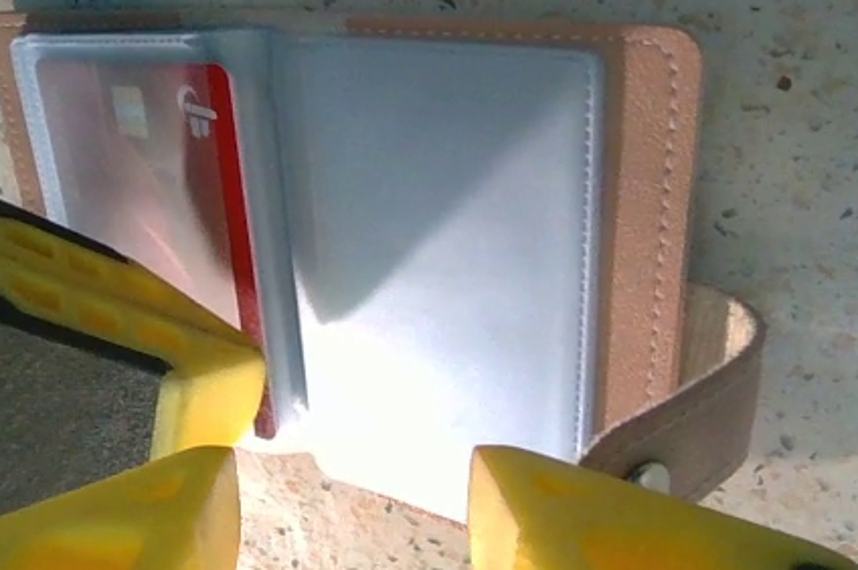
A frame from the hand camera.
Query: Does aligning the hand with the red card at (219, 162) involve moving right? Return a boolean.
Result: False
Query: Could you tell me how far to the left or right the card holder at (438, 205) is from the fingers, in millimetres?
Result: Right: 15 mm
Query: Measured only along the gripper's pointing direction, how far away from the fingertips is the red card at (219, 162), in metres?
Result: 0.076 m
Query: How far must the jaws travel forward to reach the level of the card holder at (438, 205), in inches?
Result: 2.1 in
